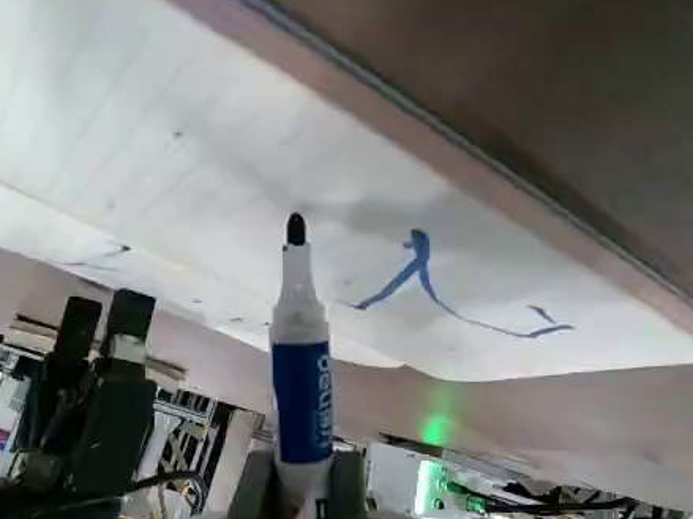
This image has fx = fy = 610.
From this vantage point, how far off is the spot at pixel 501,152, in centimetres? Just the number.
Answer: 11.8
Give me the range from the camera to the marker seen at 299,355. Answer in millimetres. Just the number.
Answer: 133
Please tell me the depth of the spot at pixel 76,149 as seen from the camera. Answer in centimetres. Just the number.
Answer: 15.2
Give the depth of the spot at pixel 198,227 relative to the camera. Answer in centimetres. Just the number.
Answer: 18.3
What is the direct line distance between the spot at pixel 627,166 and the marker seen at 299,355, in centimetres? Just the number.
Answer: 7.6
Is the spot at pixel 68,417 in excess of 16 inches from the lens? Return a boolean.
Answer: False
